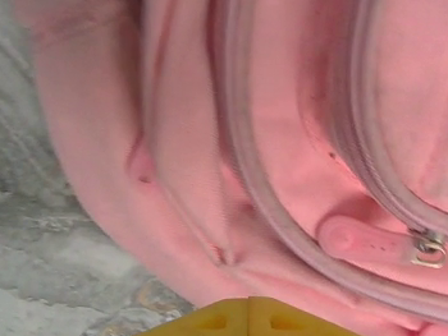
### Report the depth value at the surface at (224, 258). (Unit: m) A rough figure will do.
0.17 meters

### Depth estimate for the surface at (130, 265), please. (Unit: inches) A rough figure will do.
8 inches

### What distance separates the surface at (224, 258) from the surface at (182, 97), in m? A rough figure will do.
0.06 meters

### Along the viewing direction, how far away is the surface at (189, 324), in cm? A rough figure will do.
8 centimeters

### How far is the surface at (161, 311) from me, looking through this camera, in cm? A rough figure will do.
22 centimeters

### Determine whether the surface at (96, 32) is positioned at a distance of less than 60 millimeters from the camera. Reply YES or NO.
NO

